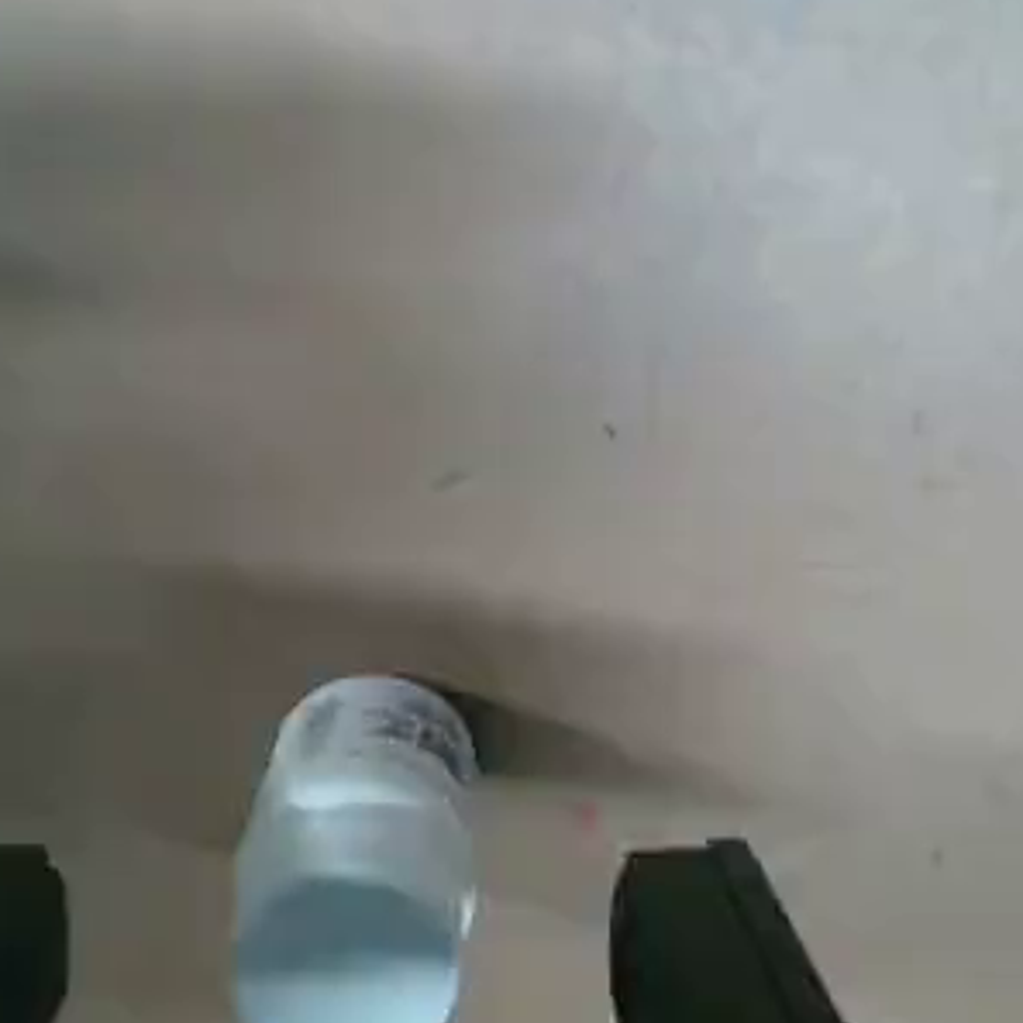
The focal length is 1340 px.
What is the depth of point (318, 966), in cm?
16.3
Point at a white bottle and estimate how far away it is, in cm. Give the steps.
Position in the image: (353, 873)
Endpoints: (235, 872), (473, 877)
Apparent size = √((473 − 235)² + (877 − 872)²) = 238 px
True size ≈ 3.1 cm
Distance from the camera = focal length × true size / apparent size = 1340 × 3.1 / 238 = 17.5 cm
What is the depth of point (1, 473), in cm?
20.9
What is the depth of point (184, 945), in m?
0.228
